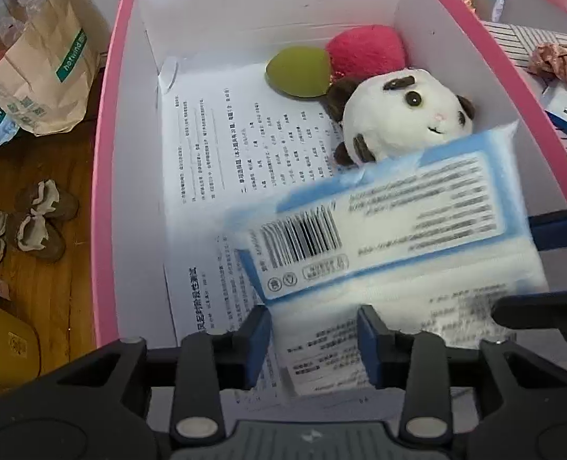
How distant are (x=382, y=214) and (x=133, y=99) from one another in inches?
5.91

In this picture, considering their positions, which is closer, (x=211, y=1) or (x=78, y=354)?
(x=211, y=1)

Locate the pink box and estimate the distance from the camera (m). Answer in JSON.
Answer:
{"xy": [109, 172], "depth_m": 0.149}

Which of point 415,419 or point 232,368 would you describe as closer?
point 415,419

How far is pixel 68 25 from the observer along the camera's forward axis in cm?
80.8

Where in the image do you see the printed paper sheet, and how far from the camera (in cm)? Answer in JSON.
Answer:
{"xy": [222, 153], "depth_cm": 26.7}

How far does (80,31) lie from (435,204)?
1081 millimetres

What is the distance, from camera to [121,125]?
175 millimetres

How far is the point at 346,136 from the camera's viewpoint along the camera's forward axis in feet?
0.723

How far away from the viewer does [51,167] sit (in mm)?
1059

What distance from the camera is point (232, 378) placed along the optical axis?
0.104 m

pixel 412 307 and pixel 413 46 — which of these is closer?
pixel 412 307

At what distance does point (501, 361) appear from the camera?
81 millimetres

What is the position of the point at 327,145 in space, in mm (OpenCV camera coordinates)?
(30, -59, 269)

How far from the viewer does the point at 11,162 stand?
1075 mm

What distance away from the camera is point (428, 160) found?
0.143 m

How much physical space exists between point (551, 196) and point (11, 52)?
3.202ft

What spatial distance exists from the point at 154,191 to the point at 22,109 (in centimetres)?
84.4

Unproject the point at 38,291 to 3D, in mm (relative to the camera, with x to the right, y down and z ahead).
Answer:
(-668, 168, 903)
